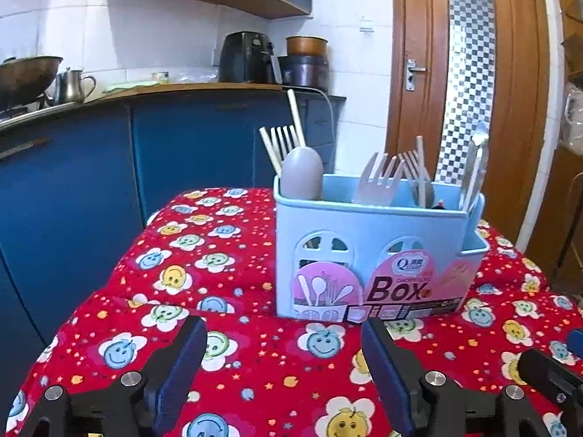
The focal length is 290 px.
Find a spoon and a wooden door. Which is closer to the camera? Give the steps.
Spoon: at (302, 172), depth ≈ 17.4 cm
Wooden door: at (466, 81), depth ≈ 106.8 cm
Compare the depths: 17.4 < 106.8
Closer to the camera: spoon
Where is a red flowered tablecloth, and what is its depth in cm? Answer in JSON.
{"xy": [256, 374], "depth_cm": 18.5}
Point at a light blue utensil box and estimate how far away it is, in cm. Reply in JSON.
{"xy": [379, 253], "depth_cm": 20.1}
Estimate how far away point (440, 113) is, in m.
1.22
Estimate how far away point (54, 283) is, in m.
0.50
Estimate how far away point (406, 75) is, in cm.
121.6
